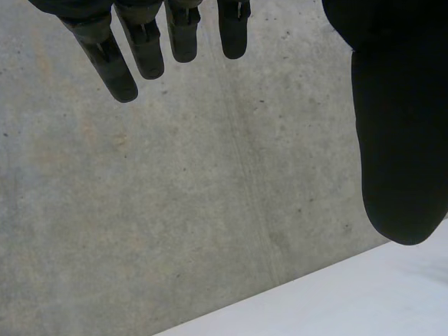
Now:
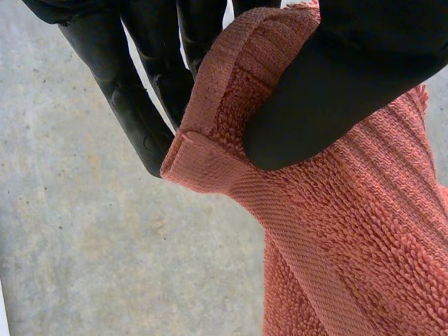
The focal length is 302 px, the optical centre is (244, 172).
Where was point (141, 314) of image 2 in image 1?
[99, 229]
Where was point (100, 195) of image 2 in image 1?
[52, 103]
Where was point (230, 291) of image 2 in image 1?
[191, 214]
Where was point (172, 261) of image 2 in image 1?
[133, 180]
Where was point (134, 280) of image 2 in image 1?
[91, 196]
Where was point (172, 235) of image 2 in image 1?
[133, 153]
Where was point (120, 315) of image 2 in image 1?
[76, 230]
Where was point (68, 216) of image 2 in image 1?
[14, 123]
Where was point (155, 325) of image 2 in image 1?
[113, 241]
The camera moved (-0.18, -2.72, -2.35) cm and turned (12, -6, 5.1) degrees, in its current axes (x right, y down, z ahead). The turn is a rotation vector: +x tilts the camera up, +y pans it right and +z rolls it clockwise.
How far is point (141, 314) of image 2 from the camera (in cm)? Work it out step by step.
Same point in image 1: (99, 229)
Lens distortion: small
With the camera's turn undone = (99, 229) rotated by (-12, 6, -5.1) degrees = (136, 306)
Disparity in y = 306 − 314 = -8 px, too small to triangulate
Depth ≈ 61.9 cm
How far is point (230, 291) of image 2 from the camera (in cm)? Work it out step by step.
Same point in image 1: (191, 214)
Lens distortion: small
With the camera's turn undone = (191, 214) rotated by (-12, 6, -5.1) degrees = (228, 284)
Disparity in y = 284 − 291 = -7 px, too small to triangulate
Depth ≈ 65.4 cm
